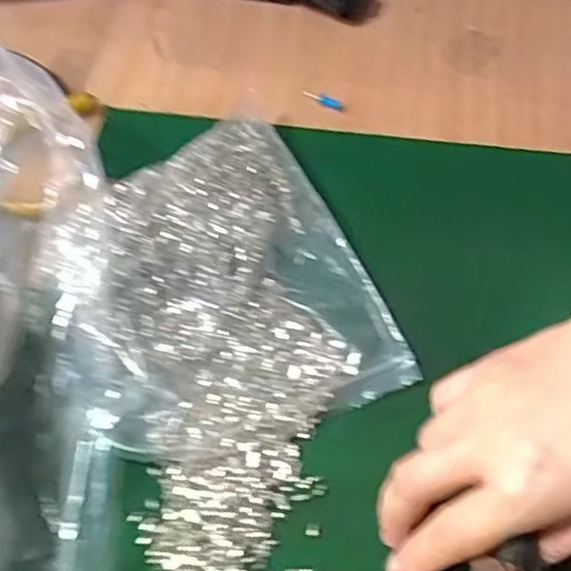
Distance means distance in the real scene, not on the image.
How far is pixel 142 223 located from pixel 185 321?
0.057m

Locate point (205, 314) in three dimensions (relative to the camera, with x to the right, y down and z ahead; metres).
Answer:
(-0.038, 0.014, 0.350)

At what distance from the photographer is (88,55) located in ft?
1.561

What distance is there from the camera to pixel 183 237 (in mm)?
365

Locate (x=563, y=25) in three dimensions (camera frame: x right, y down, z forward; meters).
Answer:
(0.188, -0.175, 0.457)

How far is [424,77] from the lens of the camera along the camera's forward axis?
44.0cm

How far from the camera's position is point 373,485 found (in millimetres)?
320

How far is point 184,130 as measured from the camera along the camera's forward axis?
437 mm

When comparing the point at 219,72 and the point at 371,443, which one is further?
the point at 219,72

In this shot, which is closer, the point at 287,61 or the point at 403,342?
the point at 403,342

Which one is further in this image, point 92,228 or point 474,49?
point 474,49

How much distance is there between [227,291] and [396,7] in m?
0.247

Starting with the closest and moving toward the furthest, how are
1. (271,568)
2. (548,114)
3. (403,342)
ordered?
(271,568) → (403,342) → (548,114)

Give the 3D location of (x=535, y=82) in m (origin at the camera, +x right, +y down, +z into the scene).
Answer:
(0.158, -0.128, 0.431)

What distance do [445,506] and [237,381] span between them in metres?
0.117

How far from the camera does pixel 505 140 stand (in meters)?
0.406

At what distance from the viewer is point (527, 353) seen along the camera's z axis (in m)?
0.268

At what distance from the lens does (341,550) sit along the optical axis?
30.9 cm

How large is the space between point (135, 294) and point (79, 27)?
239 millimetres

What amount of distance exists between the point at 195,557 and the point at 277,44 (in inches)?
12.28

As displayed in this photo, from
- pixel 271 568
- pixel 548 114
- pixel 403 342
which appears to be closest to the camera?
pixel 271 568

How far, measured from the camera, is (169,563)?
1.012 ft

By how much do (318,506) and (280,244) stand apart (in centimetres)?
13.5
